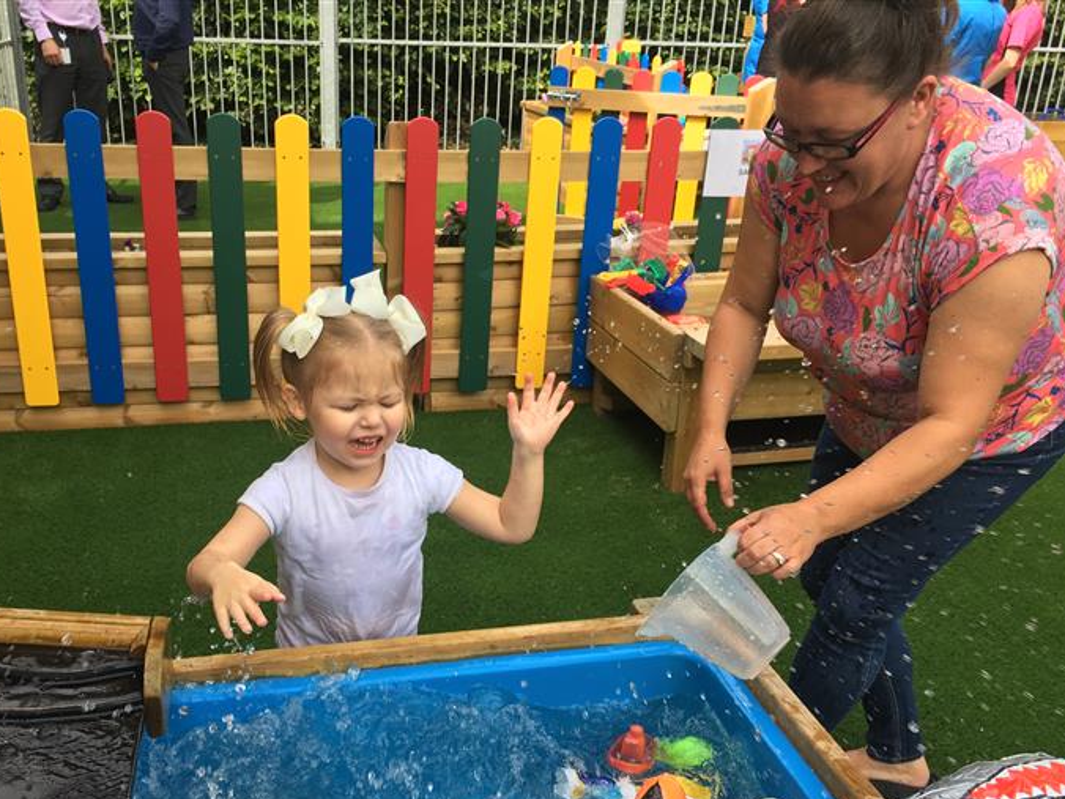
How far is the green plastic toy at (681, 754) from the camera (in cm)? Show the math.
Edges: (655, 755), (714, 752)
Physical size: about 13.4 cm
Size in the image = sqrt((714 - 655)^2 + (755 - 752)^2) = 59 px
Focal length: about 1030 px
Distance = focal length * physical size / size in the image = 1030 * 13.4 / 59 = 233.9 cm
